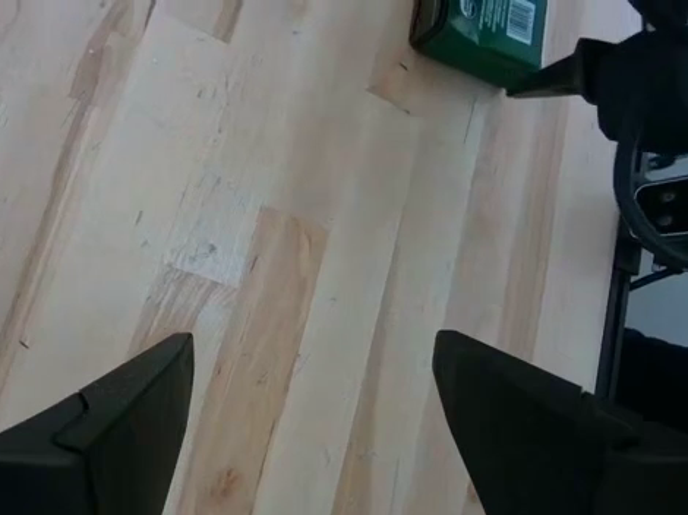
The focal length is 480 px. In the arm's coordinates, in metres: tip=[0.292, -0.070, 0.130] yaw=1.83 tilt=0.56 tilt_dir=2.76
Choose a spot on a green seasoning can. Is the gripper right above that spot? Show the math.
Green seasoning can: at (479, 35)
Going straight down, the gripper lands at: (196, 329)
Error right in the image ≈ 0.166 m
Error up in the image ≈ 0.177 m
Image right, in the arm's axes = (cos(yaw), sin(yaw)) = (cos(1.83), sin(1.83)) = (-0.256, 0.967)
Image up, in the arm's axes = (-sin(yaw), cos(yaw)) = (-0.967, -0.256)
Move = error right × image right + error up × image up = 0.166 × (-0.256, 0.967) + 0.177 × (-0.967, -0.256) = (-0.214, 0.115) m
Goal = tip + move = (0.292, -0.070) + (-0.214, 0.115) = (0.078, 0.045) m
Distance to move = √((-0.214)² + 0.115²) = 0.243 m
Lined up (within 0.02 m)? 0.243 ≥ 0.02, so no
